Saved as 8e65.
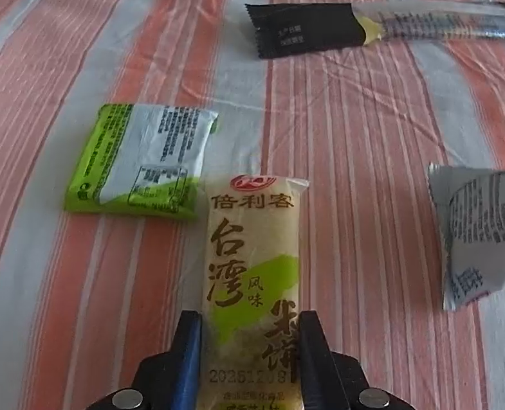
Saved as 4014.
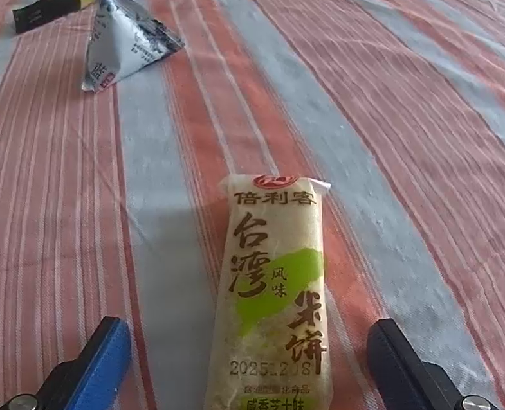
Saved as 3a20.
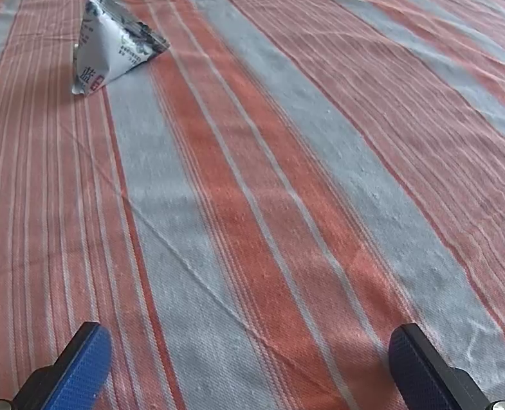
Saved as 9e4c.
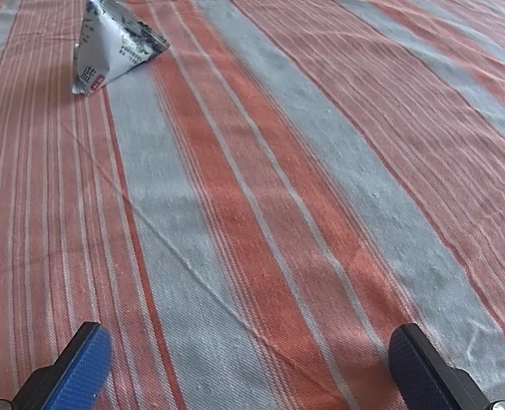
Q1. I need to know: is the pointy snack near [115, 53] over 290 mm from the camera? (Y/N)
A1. N

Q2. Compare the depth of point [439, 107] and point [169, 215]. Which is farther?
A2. point [439, 107]

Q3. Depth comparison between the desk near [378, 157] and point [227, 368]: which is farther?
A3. the desk near [378, 157]

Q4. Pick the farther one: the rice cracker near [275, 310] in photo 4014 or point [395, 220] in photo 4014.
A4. point [395, 220] in photo 4014

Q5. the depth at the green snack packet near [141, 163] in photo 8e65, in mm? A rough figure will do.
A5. 148 mm

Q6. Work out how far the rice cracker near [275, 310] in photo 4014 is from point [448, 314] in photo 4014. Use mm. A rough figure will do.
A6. 63 mm

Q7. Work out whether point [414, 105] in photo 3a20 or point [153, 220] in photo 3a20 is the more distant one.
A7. point [414, 105] in photo 3a20

